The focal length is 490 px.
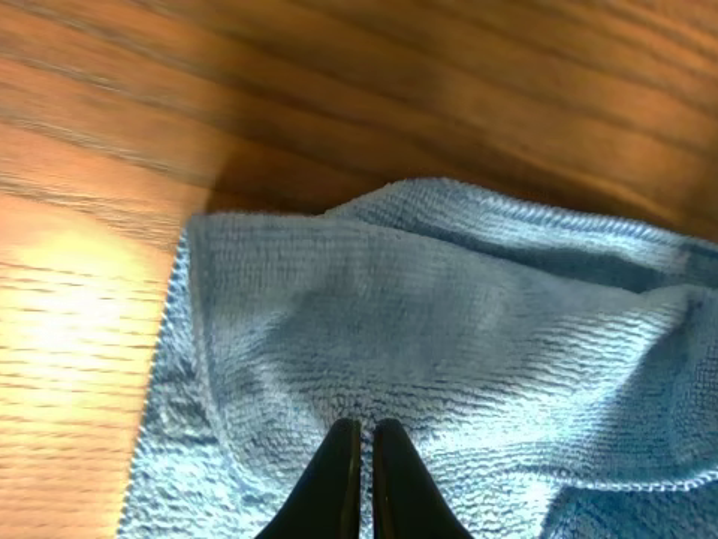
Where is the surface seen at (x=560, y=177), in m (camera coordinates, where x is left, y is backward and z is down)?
(-0.059, -0.142, -0.027)

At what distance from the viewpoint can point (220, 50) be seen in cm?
11.1

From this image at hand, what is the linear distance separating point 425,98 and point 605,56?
5.4 cm

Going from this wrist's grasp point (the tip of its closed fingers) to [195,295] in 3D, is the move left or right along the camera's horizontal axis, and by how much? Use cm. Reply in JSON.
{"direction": "left", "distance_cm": 3.9}

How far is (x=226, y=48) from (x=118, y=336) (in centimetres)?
7.7

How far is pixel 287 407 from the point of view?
0.412 feet

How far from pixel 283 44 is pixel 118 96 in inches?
1.54

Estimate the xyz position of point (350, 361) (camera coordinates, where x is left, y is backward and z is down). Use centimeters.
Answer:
(0.2, -12.6, 2.4)

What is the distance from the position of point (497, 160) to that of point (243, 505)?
12.4 cm

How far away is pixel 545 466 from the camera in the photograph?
0.499ft

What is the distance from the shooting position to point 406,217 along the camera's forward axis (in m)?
0.127

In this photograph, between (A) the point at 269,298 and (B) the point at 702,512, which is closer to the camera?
(A) the point at 269,298

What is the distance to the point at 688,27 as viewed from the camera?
137 millimetres

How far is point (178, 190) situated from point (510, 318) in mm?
92

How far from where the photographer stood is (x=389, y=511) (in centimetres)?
6.0

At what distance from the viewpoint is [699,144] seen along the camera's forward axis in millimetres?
150

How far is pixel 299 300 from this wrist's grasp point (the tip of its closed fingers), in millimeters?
40

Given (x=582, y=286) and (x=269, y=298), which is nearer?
(x=269, y=298)

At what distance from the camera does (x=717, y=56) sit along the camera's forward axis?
142 millimetres

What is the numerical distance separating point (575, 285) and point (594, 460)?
0.058 meters

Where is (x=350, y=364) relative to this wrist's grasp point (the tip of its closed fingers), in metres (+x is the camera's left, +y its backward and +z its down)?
(0.002, -0.030, -0.009)

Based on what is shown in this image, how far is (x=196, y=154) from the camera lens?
0.117 meters

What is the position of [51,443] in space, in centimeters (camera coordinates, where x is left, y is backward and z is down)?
(8.4, -13.1, 4.7)

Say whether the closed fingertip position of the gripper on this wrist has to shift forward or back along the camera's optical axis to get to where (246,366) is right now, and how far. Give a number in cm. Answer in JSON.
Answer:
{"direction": "forward", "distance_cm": 2.8}

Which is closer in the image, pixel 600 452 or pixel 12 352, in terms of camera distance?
pixel 12 352
